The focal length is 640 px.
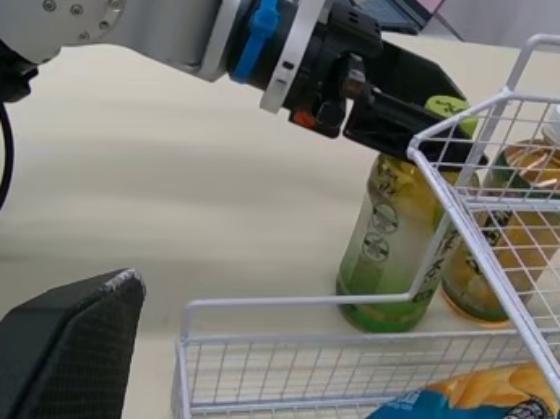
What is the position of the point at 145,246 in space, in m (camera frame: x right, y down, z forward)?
(-0.092, 0.026, 0.444)

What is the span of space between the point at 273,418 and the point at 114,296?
0.956 ft

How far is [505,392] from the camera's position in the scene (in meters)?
0.288

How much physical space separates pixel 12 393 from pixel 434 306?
1.341 feet

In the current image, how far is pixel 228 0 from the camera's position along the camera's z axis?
1.005ft

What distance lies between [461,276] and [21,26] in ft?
1.016

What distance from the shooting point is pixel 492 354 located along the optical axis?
0.412 m

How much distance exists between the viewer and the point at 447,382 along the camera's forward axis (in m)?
0.320

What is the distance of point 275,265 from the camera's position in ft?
1.481

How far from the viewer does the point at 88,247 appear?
435mm

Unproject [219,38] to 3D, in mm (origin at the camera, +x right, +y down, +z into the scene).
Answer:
(-29, -83, 314)

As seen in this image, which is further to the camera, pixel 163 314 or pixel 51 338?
pixel 163 314

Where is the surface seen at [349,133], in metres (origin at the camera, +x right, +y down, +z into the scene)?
(0.037, -0.040, 0.335)

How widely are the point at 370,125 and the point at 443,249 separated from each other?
100 mm

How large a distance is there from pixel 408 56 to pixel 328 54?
0.209 ft

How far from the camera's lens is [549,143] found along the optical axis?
1.207 ft

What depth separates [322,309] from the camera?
0.426m

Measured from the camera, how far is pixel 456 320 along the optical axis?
438 millimetres

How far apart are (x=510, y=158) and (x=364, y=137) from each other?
0.097m
